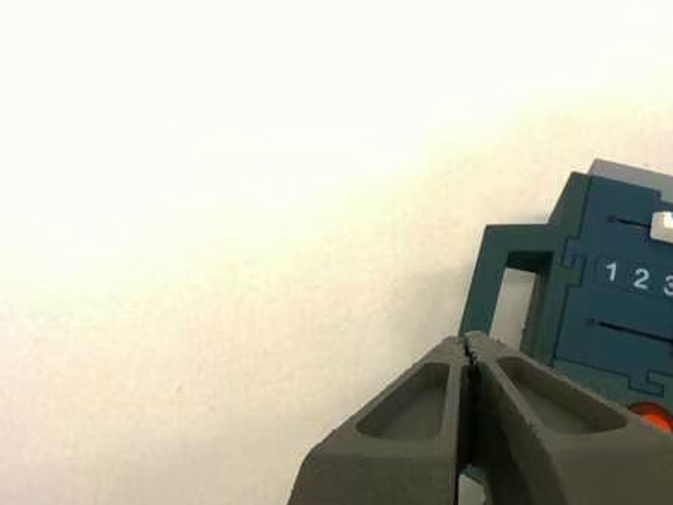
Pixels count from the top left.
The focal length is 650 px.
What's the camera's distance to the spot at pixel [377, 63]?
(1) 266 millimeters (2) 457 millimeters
(2)
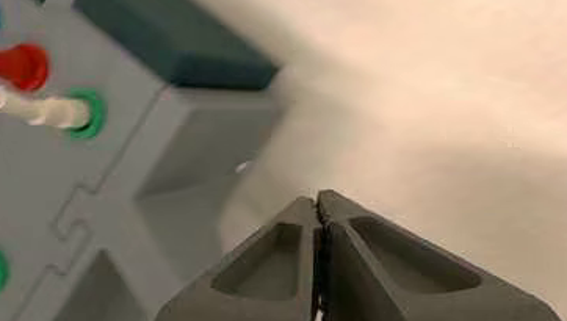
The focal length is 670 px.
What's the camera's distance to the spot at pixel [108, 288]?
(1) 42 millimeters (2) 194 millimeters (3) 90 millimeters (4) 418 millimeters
(2)
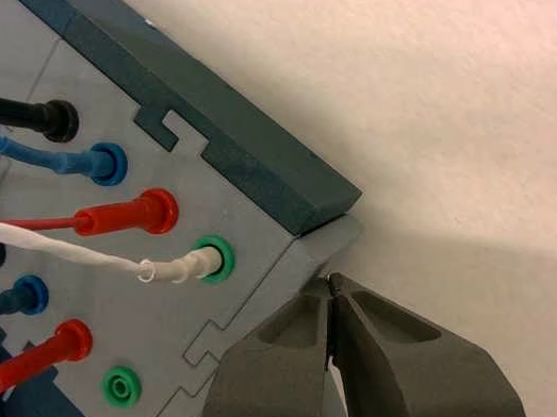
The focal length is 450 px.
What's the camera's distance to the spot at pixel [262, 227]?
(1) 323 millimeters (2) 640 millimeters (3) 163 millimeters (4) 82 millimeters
(3)
